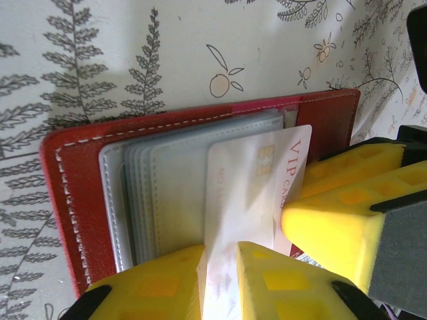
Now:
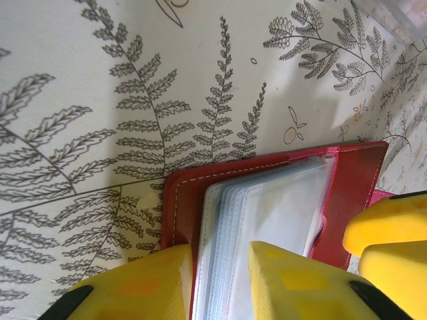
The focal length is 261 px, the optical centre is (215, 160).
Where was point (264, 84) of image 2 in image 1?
[154, 11]
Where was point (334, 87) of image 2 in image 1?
[279, 15]
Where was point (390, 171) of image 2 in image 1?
[378, 122]
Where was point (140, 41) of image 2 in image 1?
out of view
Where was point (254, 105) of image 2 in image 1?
[144, 44]
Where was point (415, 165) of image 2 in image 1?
[410, 113]
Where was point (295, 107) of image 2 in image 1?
[220, 46]
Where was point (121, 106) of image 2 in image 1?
out of view
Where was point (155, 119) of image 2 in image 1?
out of view
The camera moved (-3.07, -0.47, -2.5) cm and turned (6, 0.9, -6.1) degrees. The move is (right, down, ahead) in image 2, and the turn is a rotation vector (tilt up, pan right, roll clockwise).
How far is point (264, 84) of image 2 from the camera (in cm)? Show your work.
In image 1: (154, 11)
Lens distortion: small
With the camera's turn undone = (154, 11) rotated by (-6, -0.9, 6.1) degrees = (167, 39)
Shift in x = 167 - 264 = -97 px
Pixels from centre = 167 - 215 = -48 px
Depth = (focal length * move right - pixels from centre * move ahead) / shift = (261 * (-3.07) - (-48) * (-2.5)) / (-97) = (-801.27 - 120) / (-97) = -921.27 / (-97) = 9.5 cm
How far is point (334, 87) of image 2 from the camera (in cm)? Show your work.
In image 1: (279, 15)
Lens distortion: small
With the camera's turn undone = (279, 15) rotated by (-6, -0.9, 6.1) degrees = (285, 56)
Shift in x = 285 - 334 = -49 px
Pixels from centre = 285 - 215 = 70 px
Depth = (focal length * move right - pixels from centre * move ahead) / shift = (261 * (-3.07) - 70 * (-2.5)) / (-49) = (-801.27 - (-175)) / (-49) = -626.27 / (-49) = 12.8 cm
